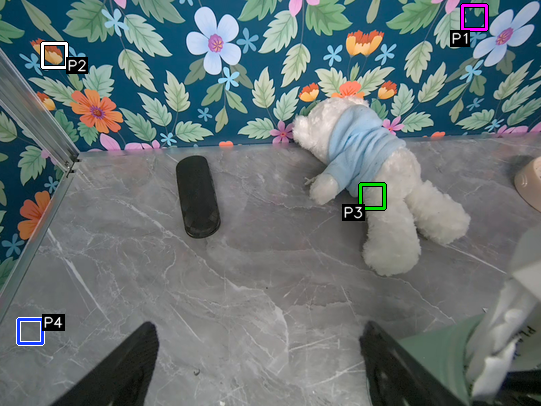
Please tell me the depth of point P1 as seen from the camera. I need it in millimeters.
around 376 mm
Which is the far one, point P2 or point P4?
point P2
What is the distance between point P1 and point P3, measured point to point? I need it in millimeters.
around 321 mm
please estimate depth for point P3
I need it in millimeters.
around 350 mm
